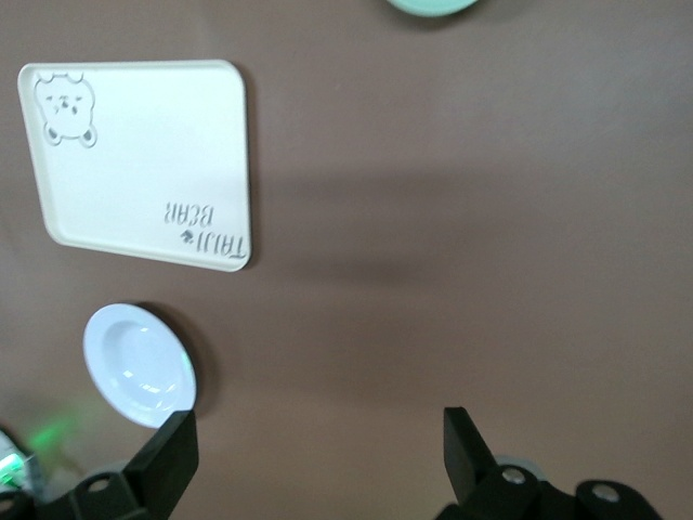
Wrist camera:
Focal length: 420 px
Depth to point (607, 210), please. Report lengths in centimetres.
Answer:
Somewhere near 41.2 cm.
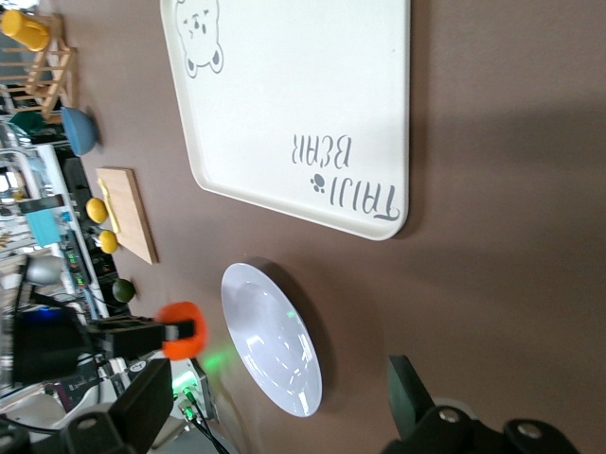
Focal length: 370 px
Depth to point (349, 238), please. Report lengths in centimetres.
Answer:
Somewhere near 35.4 cm.
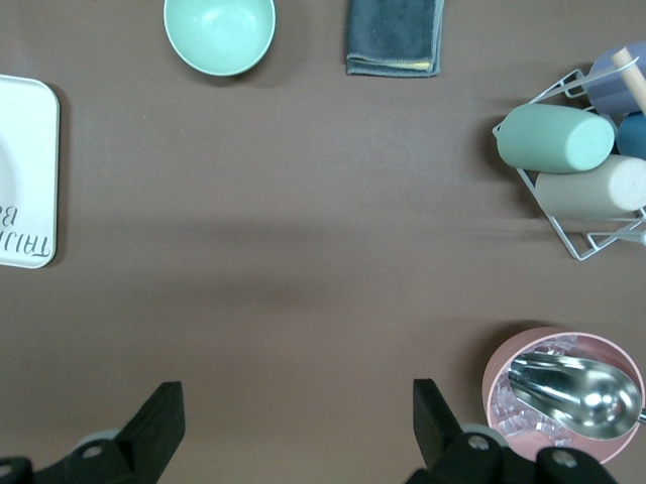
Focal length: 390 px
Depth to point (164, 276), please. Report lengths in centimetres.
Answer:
Somewhere near 57.4 cm.
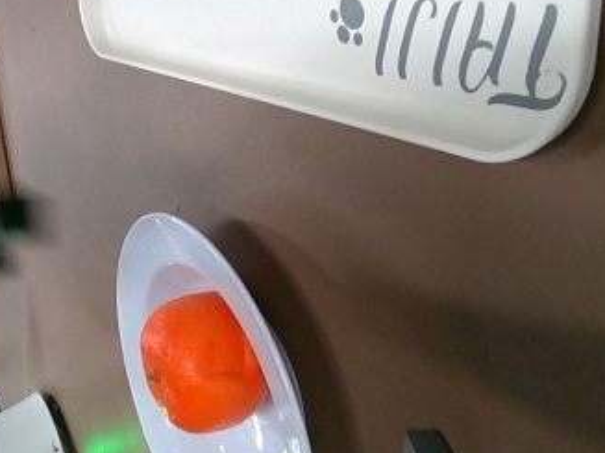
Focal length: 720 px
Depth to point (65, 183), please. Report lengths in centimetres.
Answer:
Somewhere near 64.3 cm.
